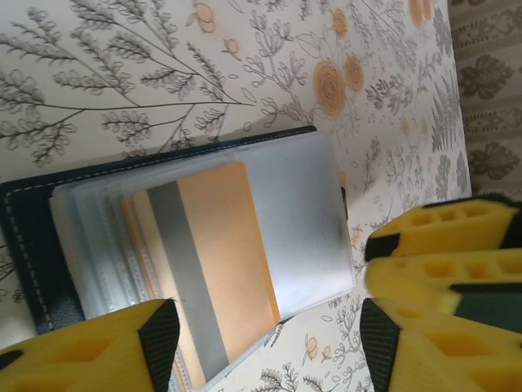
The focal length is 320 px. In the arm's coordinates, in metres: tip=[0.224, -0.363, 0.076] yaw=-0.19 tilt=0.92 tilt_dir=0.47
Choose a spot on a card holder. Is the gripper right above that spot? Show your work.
Card holder: pixel (26, 218)
Spot straight below the gripper: (182, 288)
Offset right in the image ≈ -0.050 m
Offset up in the image ≈ 0.029 m
Image right, in the arm's axes = (cos(yaw), sin(yaw)) = (cos(-0.19), sin(-0.19)) = (0.982, -0.189)
Image up, in the arm's axes = (-sin(yaw), cos(yaw)) = (0.189, 0.982)
Move = offset right * image right + offset up * image up = -0.050 * (0.982, -0.189) + 0.029 * (0.189, 0.982) = (-0.044, 0.038) m
Goal = tip + move = (0.224, -0.363) + (-0.044, 0.038) = (0.180, -0.325) m
Distance to move = sqrt((-0.044)^2 + 0.038^2) = 0.058 m
Lined up (within 0.02 m)? 0.058 >= 0.02, so no
